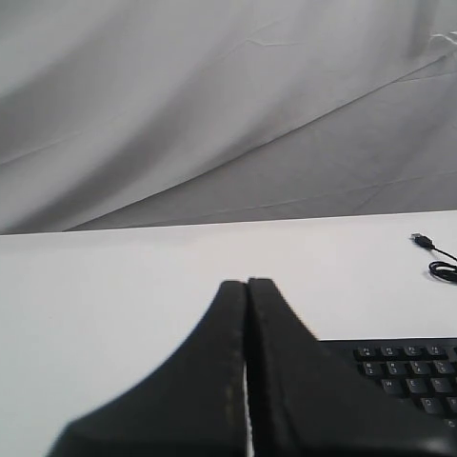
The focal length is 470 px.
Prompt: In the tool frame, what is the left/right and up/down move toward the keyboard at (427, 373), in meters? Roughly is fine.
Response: 0.11 meters right, then 0.11 meters down.

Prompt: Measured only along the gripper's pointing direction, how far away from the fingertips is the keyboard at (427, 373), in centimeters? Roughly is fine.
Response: 12 centimeters.

